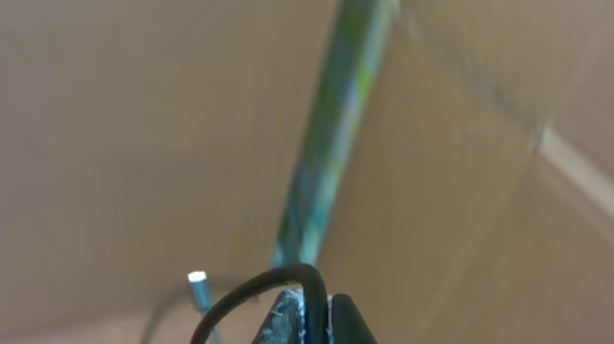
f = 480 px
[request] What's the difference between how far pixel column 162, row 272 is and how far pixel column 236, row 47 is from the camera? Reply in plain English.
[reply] It's 18.6 cm deeper.
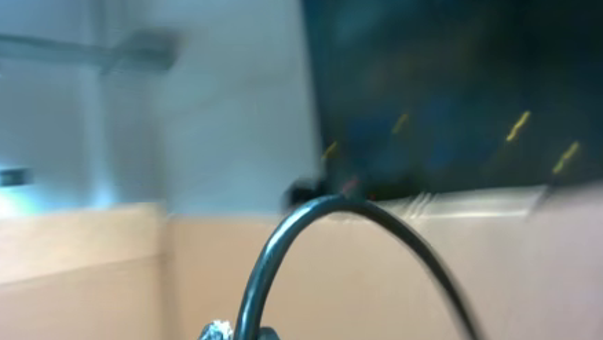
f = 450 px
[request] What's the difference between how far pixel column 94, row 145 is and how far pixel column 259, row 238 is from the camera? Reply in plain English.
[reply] It's 263.7 cm deeper.
